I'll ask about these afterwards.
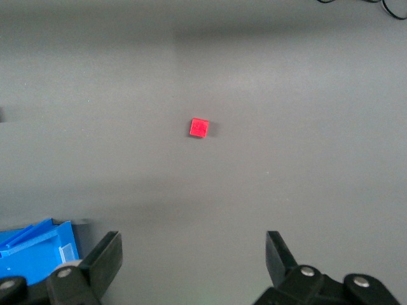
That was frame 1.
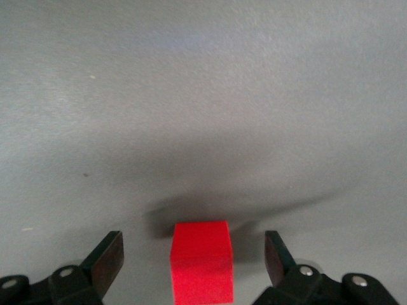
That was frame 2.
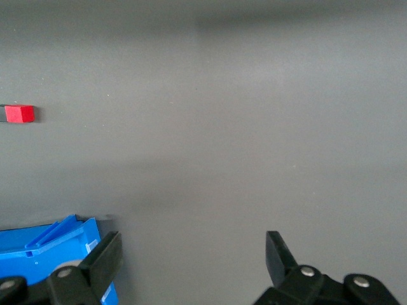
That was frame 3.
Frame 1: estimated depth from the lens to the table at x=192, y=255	63.9 cm
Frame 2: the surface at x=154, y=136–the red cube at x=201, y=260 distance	7.4 cm
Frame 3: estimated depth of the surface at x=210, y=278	65.9 cm
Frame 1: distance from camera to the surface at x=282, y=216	61.7 cm
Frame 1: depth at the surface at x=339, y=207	61.1 cm
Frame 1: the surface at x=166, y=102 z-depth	56.7 cm
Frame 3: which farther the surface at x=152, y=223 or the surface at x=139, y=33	the surface at x=152, y=223
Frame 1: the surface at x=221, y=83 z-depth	55.8 cm
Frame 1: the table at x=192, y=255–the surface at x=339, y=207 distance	39.5 cm
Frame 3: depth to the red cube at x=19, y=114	53.0 cm
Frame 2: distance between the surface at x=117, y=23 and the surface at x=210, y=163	9.4 cm
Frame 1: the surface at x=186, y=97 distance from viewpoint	56.5 cm
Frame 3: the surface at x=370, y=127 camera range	55.0 cm
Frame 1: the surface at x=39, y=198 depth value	61.3 cm
